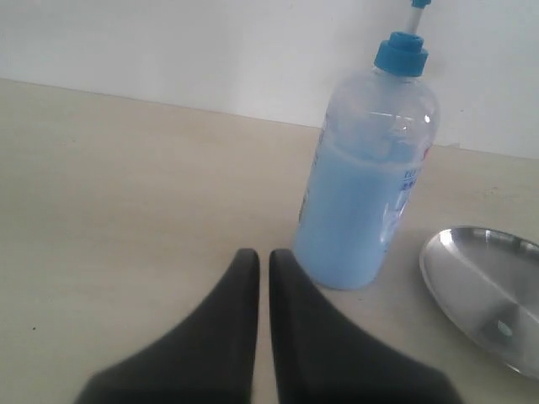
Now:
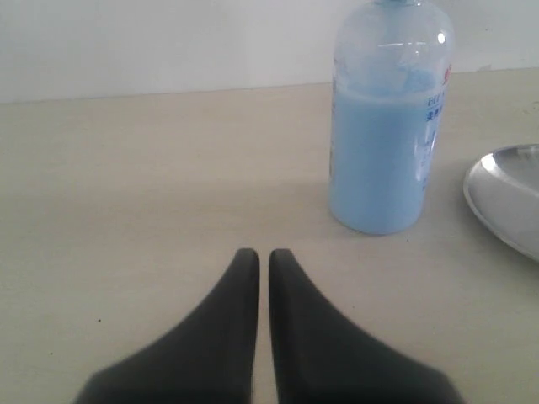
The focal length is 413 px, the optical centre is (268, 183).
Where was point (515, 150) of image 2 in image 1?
[472, 230]
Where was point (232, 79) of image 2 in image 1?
[219, 103]
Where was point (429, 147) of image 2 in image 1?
[397, 215]
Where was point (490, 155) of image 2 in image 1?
[448, 230]
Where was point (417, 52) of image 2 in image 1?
[405, 127]
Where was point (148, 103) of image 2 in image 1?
[129, 107]
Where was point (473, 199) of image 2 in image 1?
[427, 271]
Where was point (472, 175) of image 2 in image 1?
[429, 246]
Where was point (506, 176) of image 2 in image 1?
[459, 254]
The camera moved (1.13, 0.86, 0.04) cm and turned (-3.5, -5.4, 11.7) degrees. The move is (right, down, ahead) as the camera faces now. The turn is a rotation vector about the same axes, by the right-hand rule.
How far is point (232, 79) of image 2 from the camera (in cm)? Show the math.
In image 1: (219, 103)
Lens distortion: small
Corrected for the turn = (219, 103) rotated by (3.5, 5.4, -11.7) degrees = (240, 85)
Parallax in x = 240 - 232 = 8 px, too small to triangulate
Depth by eye ≈ 65.5 cm
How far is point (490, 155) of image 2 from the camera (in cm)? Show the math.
In image 1: (448, 230)
Lens distortion: small
Corrected for the turn = (448, 230) rotated by (3.5, 5.4, -11.7) degrees = (499, 163)
Parallax in x = 499 - 490 = 9 px, too small to triangulate
Depth by eye ≈ 43.4 cm
